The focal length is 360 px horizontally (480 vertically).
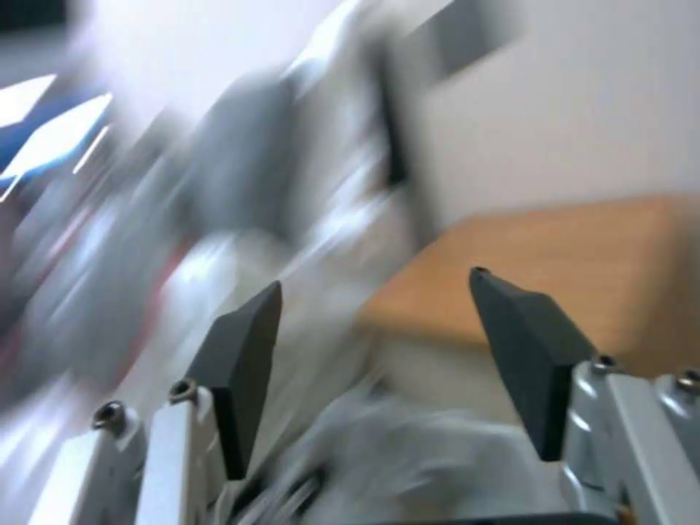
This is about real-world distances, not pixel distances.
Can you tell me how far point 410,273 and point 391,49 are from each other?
404 mm

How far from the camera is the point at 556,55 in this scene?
56.3 cm

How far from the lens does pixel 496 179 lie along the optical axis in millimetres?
716

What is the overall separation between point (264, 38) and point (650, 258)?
1.01 meters

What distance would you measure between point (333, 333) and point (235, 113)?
1.354 ft

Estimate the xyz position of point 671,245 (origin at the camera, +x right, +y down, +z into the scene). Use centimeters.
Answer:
(40.4, -1.9, 44.2)

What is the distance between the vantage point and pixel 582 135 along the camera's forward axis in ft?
1.89

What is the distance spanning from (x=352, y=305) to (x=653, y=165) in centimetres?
51.2

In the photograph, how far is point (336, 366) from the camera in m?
0.66

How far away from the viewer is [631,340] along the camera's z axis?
34.2 cm

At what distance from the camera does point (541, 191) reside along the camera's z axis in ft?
2.15

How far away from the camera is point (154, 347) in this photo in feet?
1.55

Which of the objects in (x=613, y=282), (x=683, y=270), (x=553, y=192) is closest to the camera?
(x=613, y=282)

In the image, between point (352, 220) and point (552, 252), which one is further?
point (352, 220)

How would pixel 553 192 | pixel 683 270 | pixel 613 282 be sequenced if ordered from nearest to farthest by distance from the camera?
1. pixel 613 282
2. pixel 683 270
3. pixel 553 192

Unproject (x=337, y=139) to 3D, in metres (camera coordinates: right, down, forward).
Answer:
(-0.031, -0.208, 0.777)

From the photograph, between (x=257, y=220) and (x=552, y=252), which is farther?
(x=257, y=220)

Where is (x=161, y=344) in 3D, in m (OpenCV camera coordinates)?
(-0.256, 0.080, 0.470)

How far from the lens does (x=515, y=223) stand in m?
0.61

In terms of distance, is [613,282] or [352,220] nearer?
[613,282]

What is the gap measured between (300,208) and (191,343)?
0.39 meters

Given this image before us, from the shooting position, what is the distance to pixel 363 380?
2.306ft

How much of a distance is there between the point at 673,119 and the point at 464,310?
1.179ft
